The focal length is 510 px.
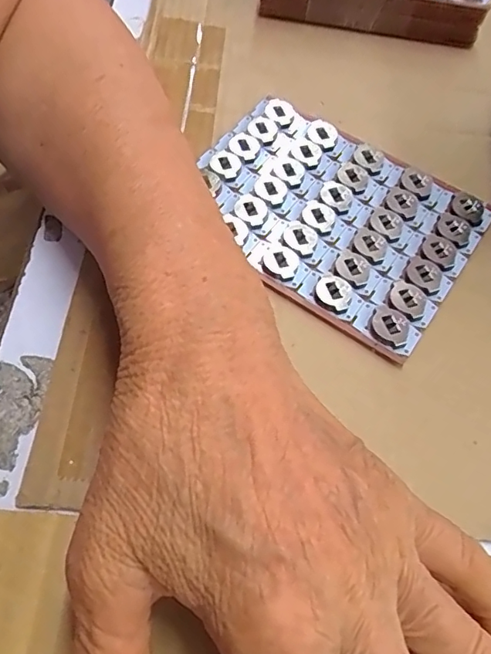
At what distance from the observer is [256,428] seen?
0.146 metres

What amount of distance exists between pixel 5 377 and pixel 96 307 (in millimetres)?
49

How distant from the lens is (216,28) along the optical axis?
1.144 feet

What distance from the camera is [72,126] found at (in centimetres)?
20.1

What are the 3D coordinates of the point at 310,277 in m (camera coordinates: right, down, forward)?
(0.031, -0.024, 0.244)

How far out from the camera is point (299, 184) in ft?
0.900

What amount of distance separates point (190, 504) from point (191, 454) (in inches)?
0.51

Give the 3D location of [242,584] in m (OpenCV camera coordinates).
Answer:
(-0.001, 0.065, 0.128)

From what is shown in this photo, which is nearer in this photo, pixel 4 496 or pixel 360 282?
pixel 4 496

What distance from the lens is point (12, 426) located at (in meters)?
0.207

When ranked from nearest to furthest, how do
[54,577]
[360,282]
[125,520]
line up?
[125,520]
[54,577]
[360,282]

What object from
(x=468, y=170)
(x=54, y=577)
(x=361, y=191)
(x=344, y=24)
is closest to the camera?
(x=54, y=577)

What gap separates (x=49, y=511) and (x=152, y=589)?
0.220ft

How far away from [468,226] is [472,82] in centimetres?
12.7

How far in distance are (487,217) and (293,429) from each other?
0.184m

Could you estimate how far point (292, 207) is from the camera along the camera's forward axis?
26.8 cm

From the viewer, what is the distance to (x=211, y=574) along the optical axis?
5.19 inches

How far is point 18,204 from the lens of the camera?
833 mm

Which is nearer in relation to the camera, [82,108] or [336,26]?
[82,108]

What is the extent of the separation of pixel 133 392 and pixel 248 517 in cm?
4.8

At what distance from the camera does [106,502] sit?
14.1cm

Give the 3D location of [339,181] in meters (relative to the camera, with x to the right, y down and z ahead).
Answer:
(0.051, -0.079, 0.276)
